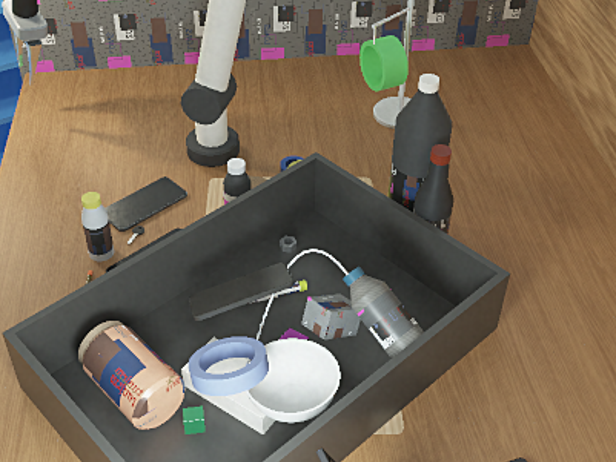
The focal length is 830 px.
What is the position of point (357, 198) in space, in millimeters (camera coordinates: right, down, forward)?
(81, -54, 1385)

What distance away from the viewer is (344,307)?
1.190m

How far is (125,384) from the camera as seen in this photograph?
3.630ft

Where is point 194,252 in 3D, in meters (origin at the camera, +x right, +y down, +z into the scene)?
(-0.180, 0.034, 1.309)

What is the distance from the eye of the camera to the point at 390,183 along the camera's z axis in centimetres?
137.6

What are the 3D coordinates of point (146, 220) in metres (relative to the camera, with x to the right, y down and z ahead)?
(-0.289, -0.019, 1.471)

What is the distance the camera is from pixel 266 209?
138.9cm

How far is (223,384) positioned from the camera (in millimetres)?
1047

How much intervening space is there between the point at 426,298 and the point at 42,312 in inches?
23.31

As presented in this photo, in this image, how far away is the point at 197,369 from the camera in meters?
1.078

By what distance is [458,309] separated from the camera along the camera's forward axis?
3.826 ft

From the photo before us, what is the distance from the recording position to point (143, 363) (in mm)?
1122

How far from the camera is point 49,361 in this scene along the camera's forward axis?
1.196 metres
